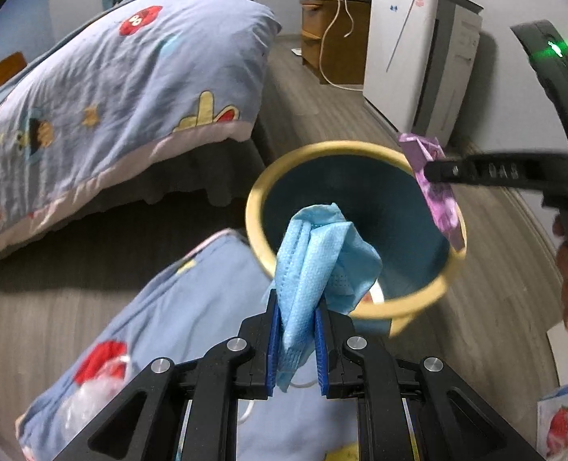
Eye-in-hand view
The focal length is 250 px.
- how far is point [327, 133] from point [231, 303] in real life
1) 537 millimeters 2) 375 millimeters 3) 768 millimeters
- 3) 768 millimeters
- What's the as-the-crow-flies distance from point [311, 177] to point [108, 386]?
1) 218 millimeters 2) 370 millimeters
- 2) 370 millimeters
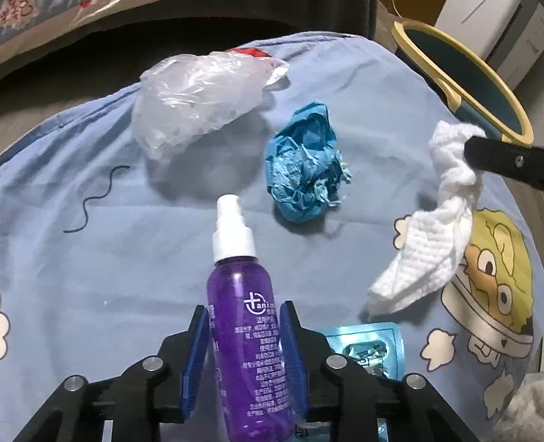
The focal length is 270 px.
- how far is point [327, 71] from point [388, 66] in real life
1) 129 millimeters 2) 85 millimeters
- 2) 85 millimeters
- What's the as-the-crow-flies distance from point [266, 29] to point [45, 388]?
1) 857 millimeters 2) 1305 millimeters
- 1) 857 millimeters
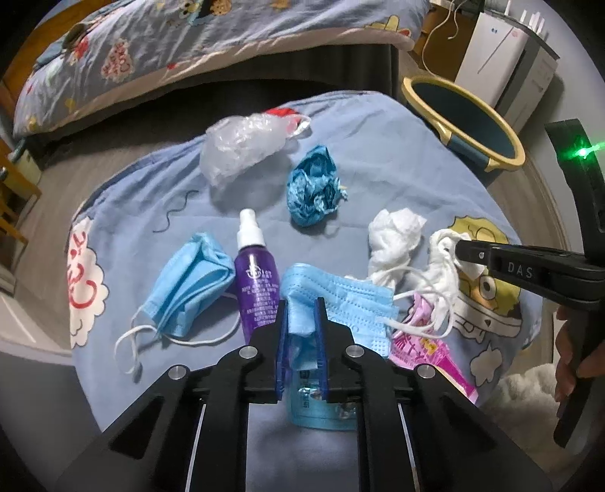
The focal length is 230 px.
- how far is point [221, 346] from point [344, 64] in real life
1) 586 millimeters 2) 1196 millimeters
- 1) 586 millimeters
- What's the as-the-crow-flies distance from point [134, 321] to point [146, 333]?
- 18 millimeters.
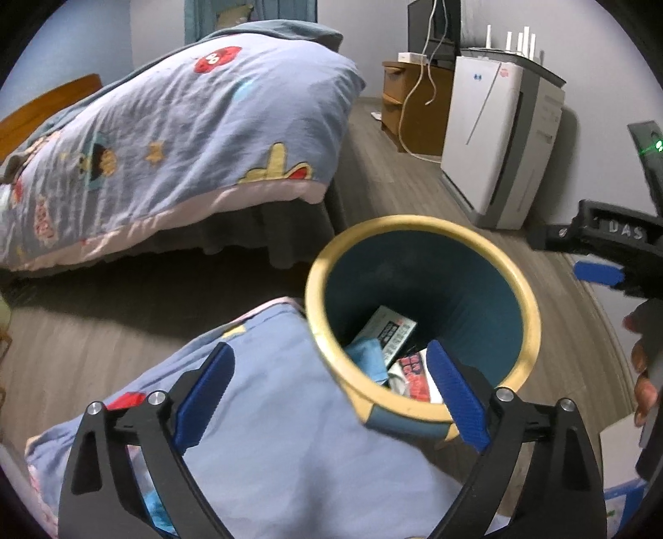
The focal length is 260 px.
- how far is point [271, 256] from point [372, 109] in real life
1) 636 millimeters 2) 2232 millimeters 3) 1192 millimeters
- 2) 2232 millimeters
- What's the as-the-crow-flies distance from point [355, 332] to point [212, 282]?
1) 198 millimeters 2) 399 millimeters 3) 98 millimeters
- 2) 399 millimeters
